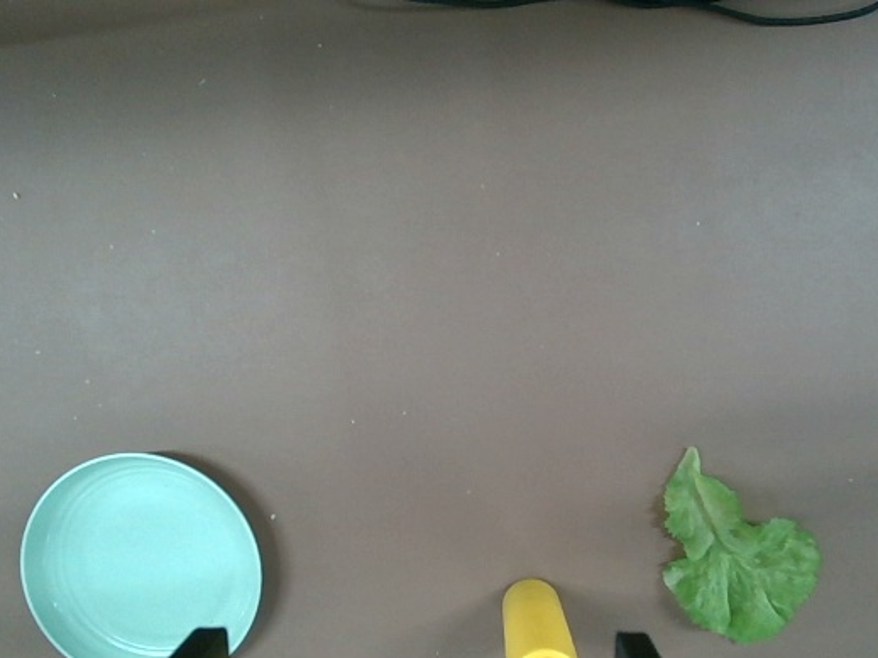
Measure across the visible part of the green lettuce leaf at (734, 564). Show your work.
True size: about 13.6 cm
Edge pixels: (667, 514), (794, 609)
Apparent size = sqrt((794 - 667)^2 + (609 - 514)^2) = 159 px
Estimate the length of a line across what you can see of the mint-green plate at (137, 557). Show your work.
True size: about 19.4 cm
Edge pixels: (29, 603), (247, 524)
Apparent size = sqrt((247 - 29)^2 + (603 - 524)^2) = 232 px
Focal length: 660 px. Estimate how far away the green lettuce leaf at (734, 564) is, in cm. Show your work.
Distance = focal length * true size / apparent size = 660 * 13.6 / 159 = 56.5 cm
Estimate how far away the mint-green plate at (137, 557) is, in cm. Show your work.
Distance = focal length * true size / apparent size = 660 * 19.4 / 232 = 55.2 cm
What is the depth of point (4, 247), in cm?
52.5
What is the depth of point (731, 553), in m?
0.530
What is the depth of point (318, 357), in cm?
53.0
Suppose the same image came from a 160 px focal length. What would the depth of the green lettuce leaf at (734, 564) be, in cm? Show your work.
Distance = focal length * true size / apparent size = 160 * 13.6 / 159 = 13.7 cm
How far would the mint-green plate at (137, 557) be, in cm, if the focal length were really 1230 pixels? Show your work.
Distance = focal length * true size / apparent size = 1230 * 19.4 / 232 = 102.9 cm
